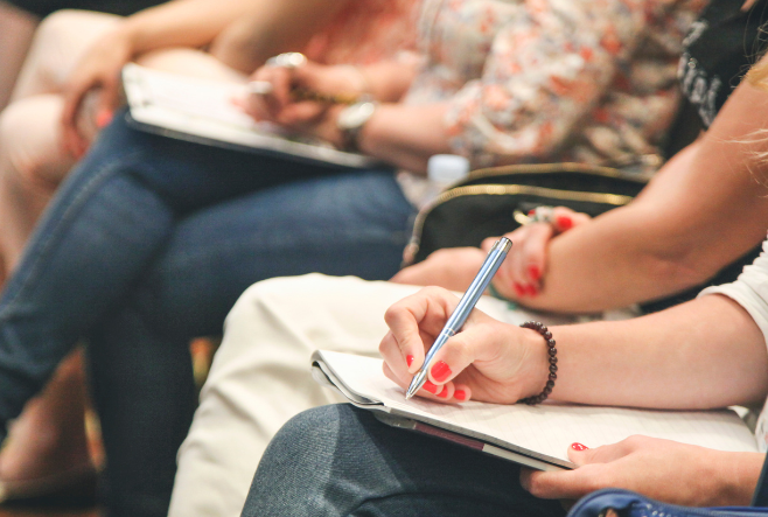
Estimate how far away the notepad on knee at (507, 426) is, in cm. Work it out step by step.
Endpoints: (319, 384), (756, 451)
Actual span ≈ 35.3 cm
Apparent span = √((756 - 319)² + (451 - 384)²) = 442 px
Focal length ≈ 2430 px
Distance = focal length · actual span / apparent span = 2430 · 35.3 / 442 = 194.1 cm
